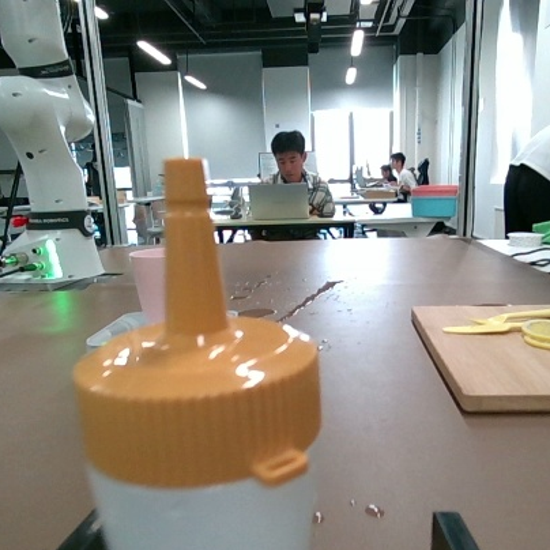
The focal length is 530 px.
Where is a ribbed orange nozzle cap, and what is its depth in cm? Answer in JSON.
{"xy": [202, 398], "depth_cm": 8.6}
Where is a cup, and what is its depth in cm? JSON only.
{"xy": [147, 262], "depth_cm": 54.8}
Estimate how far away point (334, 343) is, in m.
0.65
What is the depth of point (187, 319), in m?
0.10
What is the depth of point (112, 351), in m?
0.10
